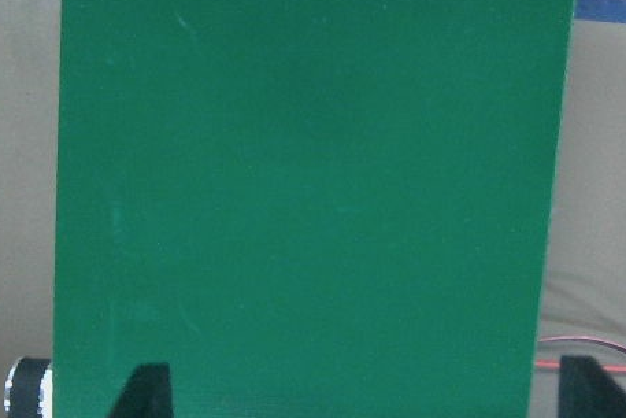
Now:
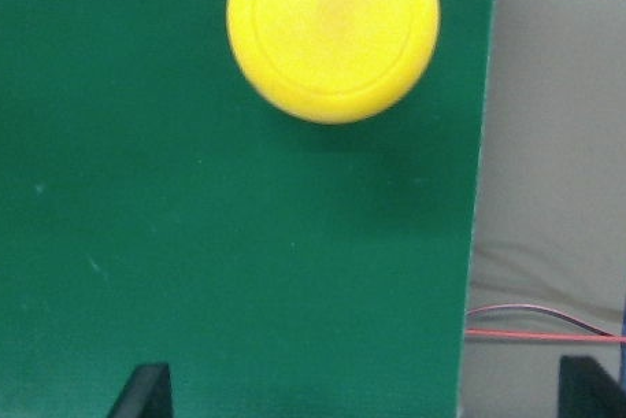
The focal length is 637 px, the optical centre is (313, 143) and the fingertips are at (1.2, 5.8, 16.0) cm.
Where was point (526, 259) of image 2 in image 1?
[582, 290]
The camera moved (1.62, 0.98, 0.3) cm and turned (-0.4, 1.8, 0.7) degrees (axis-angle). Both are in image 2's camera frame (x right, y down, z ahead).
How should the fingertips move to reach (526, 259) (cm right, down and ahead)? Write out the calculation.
Match in image 1: (582, 290)
Lens distortion: small
Without the rotation = (582, 290) rotated by (0.4, -1.8, -0.7) degrees = (560, 280)
Shift in x = 560 - 526 = 34 px
Pixels from centre = 560 - 313 = 247 px
Depth = (focal length * move right - pixels from centre * move ahead) / shift = (637 * 1.62 - 247 * 0.3) / 34 = (1031.94 - 74.1) / 34 = 957.84 / 34 = 28.2 cm
Right of the camera = (x - centre x) * depth / focal length = (526 - 313) * 28.2 / 637 = 9.4 cm
Down from the camera = (y - centre y) * depth / focal length = (259 - 143) * 28.2 / 637 = 5.1 cm
Offset = (right, down, depth) - fingertips = (9.4, 5.1, 28.2) - (1.2, 5.8, 16.0) = (8.2, -0.7, 12.2) cm
If I closed now, would that point be between the fingertips? no
